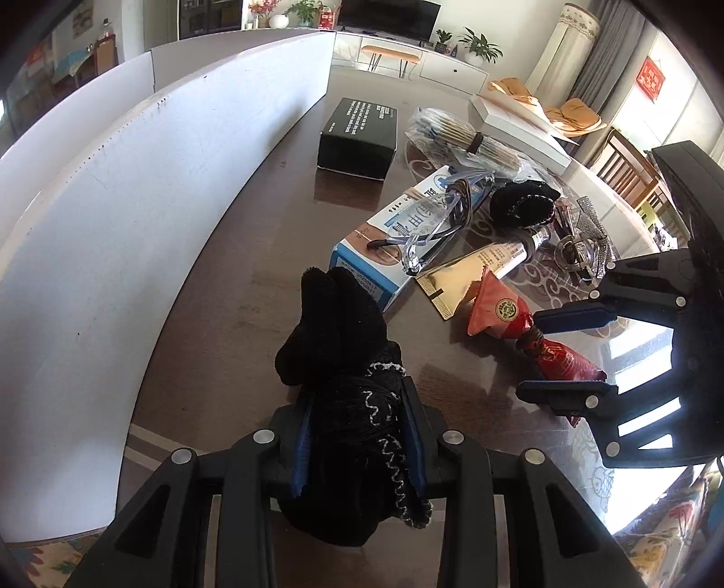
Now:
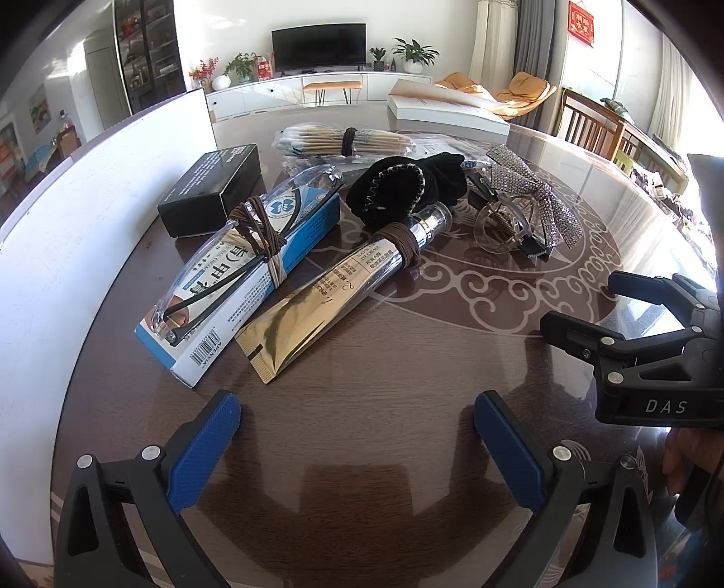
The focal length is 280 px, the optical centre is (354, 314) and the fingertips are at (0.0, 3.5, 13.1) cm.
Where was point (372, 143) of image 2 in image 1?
[496, 153]
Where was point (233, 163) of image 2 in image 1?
[388, 122]
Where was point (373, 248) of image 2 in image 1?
[513, 245]
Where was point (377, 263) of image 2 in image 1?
[516, 255]
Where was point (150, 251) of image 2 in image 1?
[285, 170]
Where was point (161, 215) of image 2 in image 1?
[322, 143]
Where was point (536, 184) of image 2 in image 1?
[602, 235]
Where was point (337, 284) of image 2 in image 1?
[494, 262]
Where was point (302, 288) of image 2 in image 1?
[469, 256]
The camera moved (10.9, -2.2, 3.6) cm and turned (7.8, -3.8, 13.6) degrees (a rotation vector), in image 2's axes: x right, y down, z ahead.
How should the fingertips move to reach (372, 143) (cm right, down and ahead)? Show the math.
Same point in image 1: (496, 153)
Lens distortion: too large to triangulate
Depth ≈ 21.3 cm
Right of the camera ≈ 1.6 cm
Down from the camera ≈ -15.1 cm
Offset = (right, down, depth) - fingertips = (1.6, -15.1, 21.3) - (0.0, 3.5, 13.1) = (1.6, -18.6, 8.2) cm
Between the fingers? no
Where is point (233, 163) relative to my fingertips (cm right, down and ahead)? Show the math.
Same point in image 1: (388, 122)
Lens distortion: too large to triangulate
Depth ≈ 19.4 cm
Right of the camera ≈ -10.2 cm
Down from the camera ≈ -12.7 cm
Offset = (right, down, depth) - fingertips = (-10.2, -12.7, 19.4) - (0.0, 3.5, 13.1) = (-10.2, -16.2, 6.3) cm
Between the fingers? no
